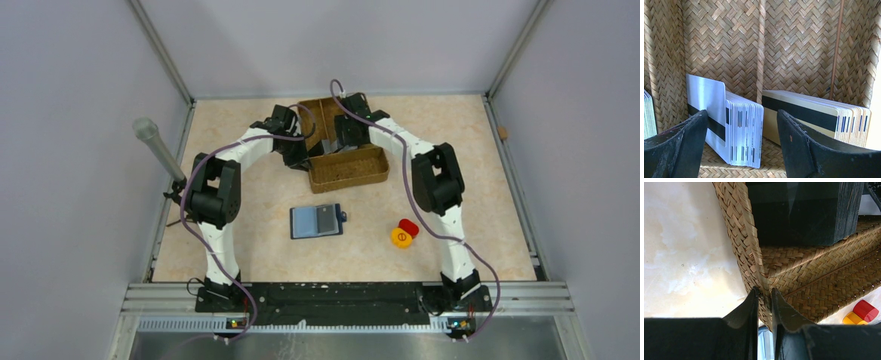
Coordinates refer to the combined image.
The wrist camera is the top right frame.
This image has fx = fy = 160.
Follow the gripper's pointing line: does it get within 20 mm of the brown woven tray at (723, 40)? no
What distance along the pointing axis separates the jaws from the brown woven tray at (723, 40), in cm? 7.3 cm
